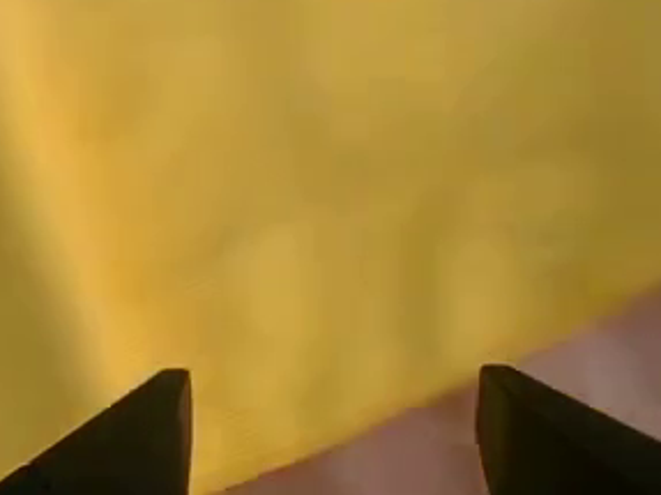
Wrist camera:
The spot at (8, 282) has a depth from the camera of 25.0 cm.
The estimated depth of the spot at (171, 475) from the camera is 8.7 cm.
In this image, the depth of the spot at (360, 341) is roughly 23.6 cm.
